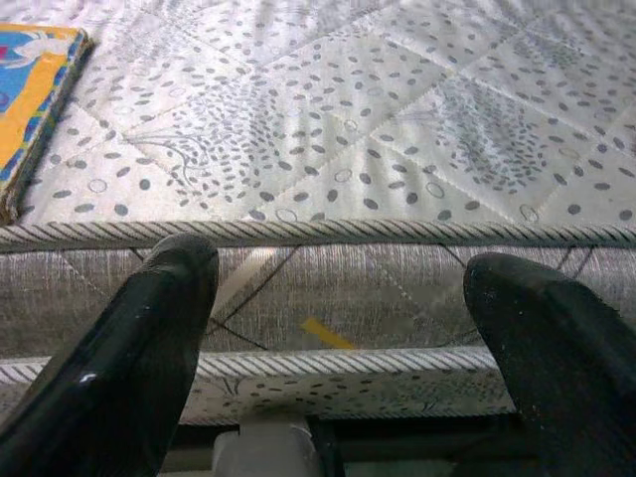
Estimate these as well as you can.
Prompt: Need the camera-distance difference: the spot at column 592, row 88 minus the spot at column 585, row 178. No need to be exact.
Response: 5 cm

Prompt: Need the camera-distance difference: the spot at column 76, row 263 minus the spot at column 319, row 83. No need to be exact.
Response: -9 cm

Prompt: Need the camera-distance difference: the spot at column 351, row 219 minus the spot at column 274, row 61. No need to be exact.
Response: -9 cm

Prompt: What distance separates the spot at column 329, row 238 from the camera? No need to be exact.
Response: 18 cm

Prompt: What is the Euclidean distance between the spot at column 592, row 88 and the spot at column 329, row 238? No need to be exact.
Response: 22 cm

